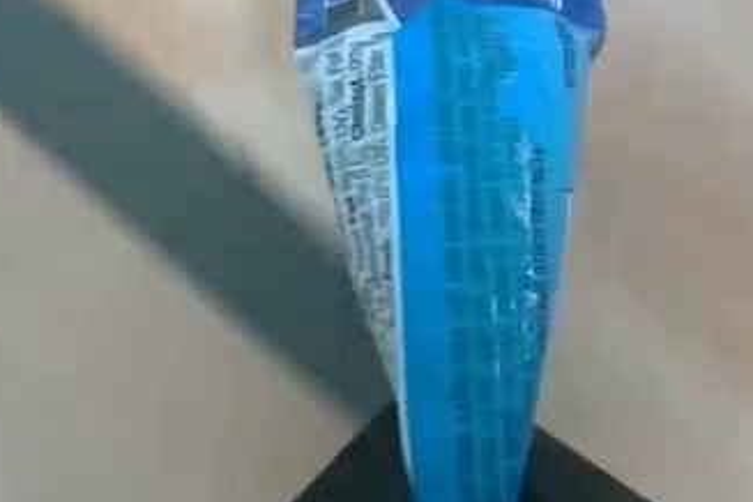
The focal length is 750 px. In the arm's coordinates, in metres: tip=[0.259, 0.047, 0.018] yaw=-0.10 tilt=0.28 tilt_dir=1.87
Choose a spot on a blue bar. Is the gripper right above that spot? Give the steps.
Blue bar: at (464, 489)
Going straight down, the gripper lands at: (442, 429)
Error right in the picture ≈ 0.002 m
Error up in the picture ≈ 0.002 m
Picture right, in the arm's axes = (cos(yaw), sin(yaw)) = (cos(-0.10), sin(-0.10)) = (0.995, -0.100)
Picture up, in the arm's axes = (-sin(yaw), cos(yaw)) = (0.100, 0.995)
Move = error right × picture right + error up × picture up = 0.002 × (0.995, -0.100) + 0.002 × (0.100, 0.995) = (0.002, 0.002) m
Target = tip + move = (0.259, 0.047) + (0.002, 0.002) = (0.261, 0.049) m
Distance to move = √(0.002² + 0.002²) = 0.003 m
Lined up (within 0.02 m)? 0.003 < 0.02, so yes
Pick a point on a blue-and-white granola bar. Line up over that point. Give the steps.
Blue-and-white granola bar: at (461, 185)
Going straight down, the gripper lands at: (442, 429)
Error right in the picture ≈ 0.002 m
Error up in the picture ≈ 0.034 m
Picture right, in the arm's axes = (cos(yaw), sin(yaw)) = (cos(-0.10), sin(-0.10)) = (0.995, -0.100)
Picture up, in the arm's axes = (-sin(yaw), cos(yaw)) = (0.100, 0.995)
Move = error right × picture right + error up × picture up = 0.002 × (0.995, -0.100) + 0.034 × (0.100, 0.995) = (0.005, 0.034) m
Target = tip + move = (0.259, 0.047) + (0.005, 0.034) = (0.264, 0.081) m
Distance to move = √(0.005² + 0.034²) = 0.034 m
Lined up to begin with (within 0.02 m)? 0.034 ≥ 0.02, so no
